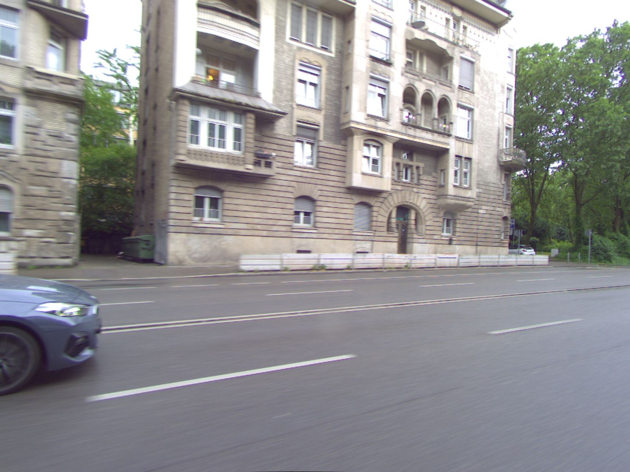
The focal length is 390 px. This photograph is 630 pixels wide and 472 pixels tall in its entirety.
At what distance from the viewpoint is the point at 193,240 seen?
1870 cm

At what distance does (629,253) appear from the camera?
148 feet

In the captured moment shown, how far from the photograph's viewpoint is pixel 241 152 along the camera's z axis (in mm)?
19168

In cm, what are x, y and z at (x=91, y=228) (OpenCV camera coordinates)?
(-1980, -65, 3355)

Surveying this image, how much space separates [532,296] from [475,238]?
68.0ft

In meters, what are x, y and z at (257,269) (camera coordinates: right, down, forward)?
(-2.57, 1.43, 17.27)

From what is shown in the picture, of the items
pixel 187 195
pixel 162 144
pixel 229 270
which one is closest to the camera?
pixel 229 270

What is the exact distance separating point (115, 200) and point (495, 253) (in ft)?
94.9

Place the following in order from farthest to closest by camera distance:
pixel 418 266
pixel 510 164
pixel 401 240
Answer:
pixel 510 164, pixel 401 240, pixel 418 266

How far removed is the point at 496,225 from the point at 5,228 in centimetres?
3180

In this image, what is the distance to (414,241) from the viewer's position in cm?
2683

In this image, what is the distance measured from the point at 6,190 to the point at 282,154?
1249 centimetres

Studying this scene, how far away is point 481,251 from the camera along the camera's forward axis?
87.3 feet

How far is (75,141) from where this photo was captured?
16.0 metres

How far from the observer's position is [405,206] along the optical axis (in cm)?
2712

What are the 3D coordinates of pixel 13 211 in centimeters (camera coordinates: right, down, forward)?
(-1194, -94, 1489)

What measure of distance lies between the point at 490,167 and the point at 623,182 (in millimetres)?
24666

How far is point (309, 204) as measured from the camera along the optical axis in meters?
22.6

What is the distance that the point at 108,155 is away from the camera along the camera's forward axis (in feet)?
94.6

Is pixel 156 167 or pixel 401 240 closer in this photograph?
pixel 156 167

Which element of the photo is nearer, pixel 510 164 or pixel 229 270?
pixel 229 270

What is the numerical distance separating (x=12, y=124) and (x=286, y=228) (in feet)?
42.4

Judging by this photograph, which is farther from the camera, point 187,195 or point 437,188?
point 437,188
